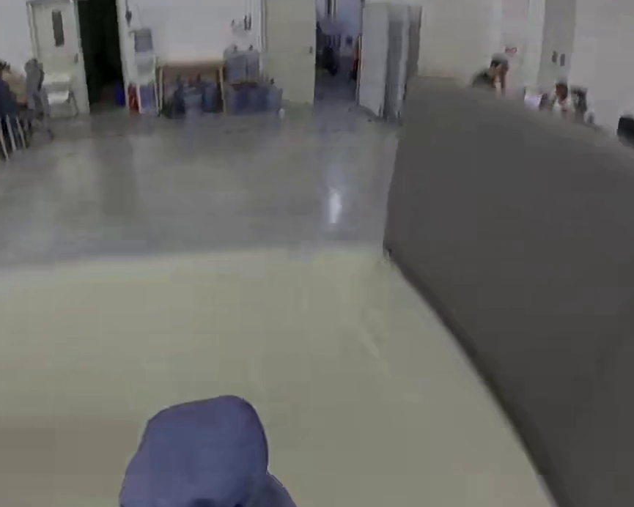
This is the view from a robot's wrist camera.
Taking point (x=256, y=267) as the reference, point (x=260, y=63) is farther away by 4964 millimeters.
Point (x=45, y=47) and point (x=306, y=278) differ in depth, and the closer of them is point (x=306, y=278).
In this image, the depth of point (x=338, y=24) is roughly 6808 millimeters.
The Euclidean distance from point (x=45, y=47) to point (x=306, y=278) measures 6661 millimeters.
